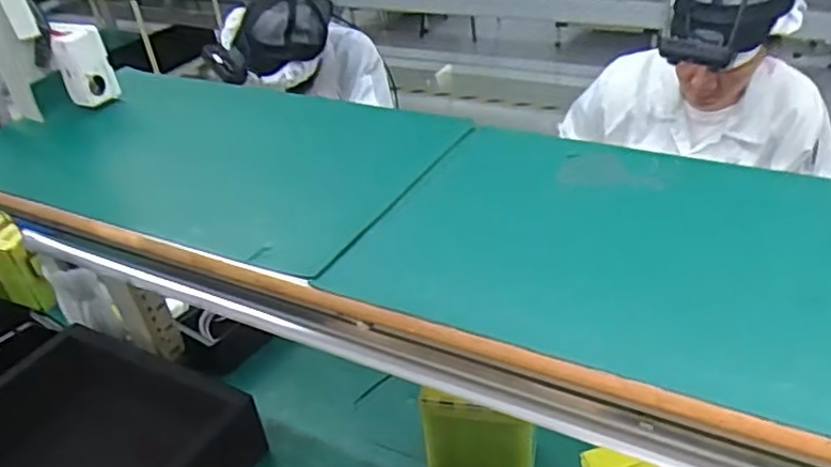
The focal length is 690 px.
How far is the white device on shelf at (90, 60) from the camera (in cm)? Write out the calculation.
Edges: (67, 23), (99, 107)
True size ≈ 11.5 cm
Size in the image = √((99 - 67)² + (107 - 23)²) = 90 px
Depth = focal length × true size / size in the image = 690 × 11.5 / 90 = 88.2 cm
